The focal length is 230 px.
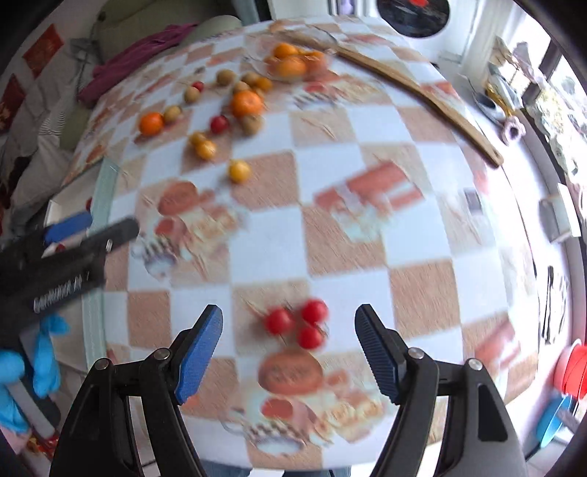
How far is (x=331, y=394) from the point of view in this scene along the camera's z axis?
0.152m

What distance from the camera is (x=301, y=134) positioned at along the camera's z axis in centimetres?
21.7

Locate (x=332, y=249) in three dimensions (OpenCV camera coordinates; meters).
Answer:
(0.037, -0.001, 0.183)

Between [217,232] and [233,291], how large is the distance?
0.057 meters

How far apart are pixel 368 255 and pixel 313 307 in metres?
0.064

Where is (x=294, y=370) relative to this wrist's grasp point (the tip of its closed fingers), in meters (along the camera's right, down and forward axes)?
(0.004, 0.060, 0.034)

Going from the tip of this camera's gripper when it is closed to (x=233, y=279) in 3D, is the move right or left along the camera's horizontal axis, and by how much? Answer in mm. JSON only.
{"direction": "left", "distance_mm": 48}

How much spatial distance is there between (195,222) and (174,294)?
73 mm

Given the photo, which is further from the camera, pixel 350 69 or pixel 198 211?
pixel 350 69

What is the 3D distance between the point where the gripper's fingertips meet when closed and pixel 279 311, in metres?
0.035

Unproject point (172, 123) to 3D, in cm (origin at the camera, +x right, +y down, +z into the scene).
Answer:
(-16.6, -18.4, 25.8)

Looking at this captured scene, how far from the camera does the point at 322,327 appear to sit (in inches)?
6.66

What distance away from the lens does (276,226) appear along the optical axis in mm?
195

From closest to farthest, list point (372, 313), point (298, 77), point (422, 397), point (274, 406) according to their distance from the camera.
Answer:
point (422, 397)
point (372, 313)
point (274, 406)
point (298, 77)

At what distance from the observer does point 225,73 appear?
0.798ft

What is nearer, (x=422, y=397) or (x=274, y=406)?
(x=422, y=397)

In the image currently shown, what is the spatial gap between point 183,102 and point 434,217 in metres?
0.370

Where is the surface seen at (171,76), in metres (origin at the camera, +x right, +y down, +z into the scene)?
(-0.237, -0.354, 0.308)

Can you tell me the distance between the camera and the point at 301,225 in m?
0.192

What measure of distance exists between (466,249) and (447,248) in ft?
0.079

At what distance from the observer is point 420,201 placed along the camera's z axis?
0.182 m

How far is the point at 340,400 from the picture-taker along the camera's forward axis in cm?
14.9

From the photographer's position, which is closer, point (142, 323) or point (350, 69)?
point (142, 323)

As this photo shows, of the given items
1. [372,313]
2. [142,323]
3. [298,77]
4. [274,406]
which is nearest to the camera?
[372,313]

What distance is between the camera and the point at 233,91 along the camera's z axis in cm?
23.1

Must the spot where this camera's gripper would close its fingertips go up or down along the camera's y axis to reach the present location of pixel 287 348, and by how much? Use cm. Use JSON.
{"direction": "down", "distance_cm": 4.2}

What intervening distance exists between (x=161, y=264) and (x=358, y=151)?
0.230 metres
